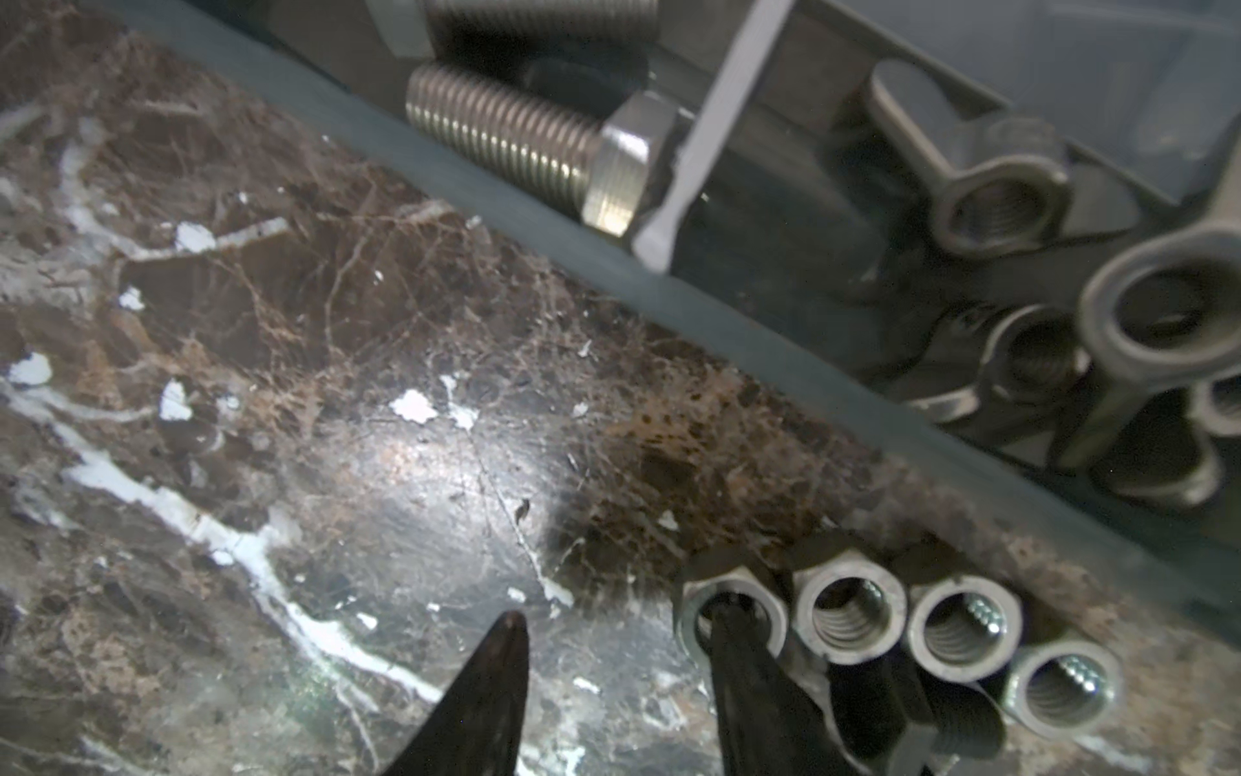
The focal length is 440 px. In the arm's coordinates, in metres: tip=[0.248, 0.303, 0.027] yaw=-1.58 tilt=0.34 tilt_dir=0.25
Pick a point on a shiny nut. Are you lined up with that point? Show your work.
Shiny nut: pixel (726, 572)
Where the gripper would land: (622, 587)
Offset right in the picture ≈ 0.024 m
Offset up in the picture ≈ 0.010 m
Picture right, in the arm's axes = (cos(yaw), sin(yaw)) = (cos(-1.58), sin(-1.58)) = (-0.009, -1.000)
Picture up, in the arm's axes = (-sin(yaw), cos(yaw)) = (1.000, -0.009)
Move = offset right × picture right + offset up × picture up = 0.024 × (-0.009, -1.000) + 0.010 × (1.000, -0.009) = (0.010, -0.024) m
Target = tip + move = (0.248, 0.303) + (0.010, -0.024) = (0.258, 0.279) m
Length of the move = √(0.010² + (-0.024)²) = 0.026 m
Lined up (within 0.02 m)? 0.026 ≥ 0.02, so no
